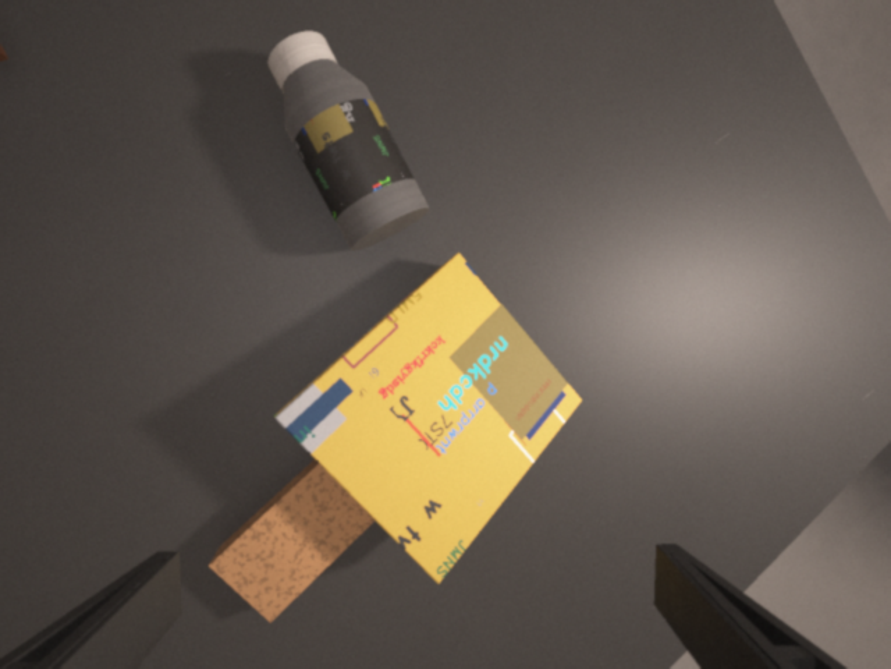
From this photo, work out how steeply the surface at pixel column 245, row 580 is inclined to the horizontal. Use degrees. around 0 deg
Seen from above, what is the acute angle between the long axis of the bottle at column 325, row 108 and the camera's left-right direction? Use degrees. around 61 deg
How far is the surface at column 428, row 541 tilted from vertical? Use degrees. around 78 deg
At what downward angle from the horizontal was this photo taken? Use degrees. around 77 deg
